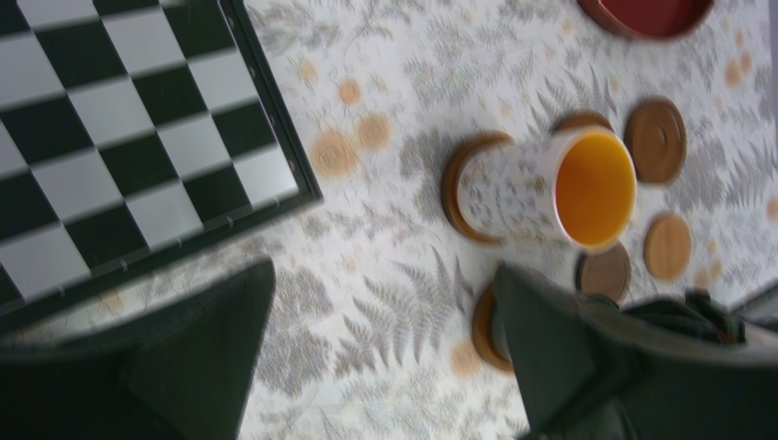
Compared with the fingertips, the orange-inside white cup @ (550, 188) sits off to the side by 11 cm to the right.
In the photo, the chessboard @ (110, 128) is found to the left of the gripper.
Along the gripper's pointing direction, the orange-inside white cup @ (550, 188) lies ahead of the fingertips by 10 cm.
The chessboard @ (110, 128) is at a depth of 25 cm.
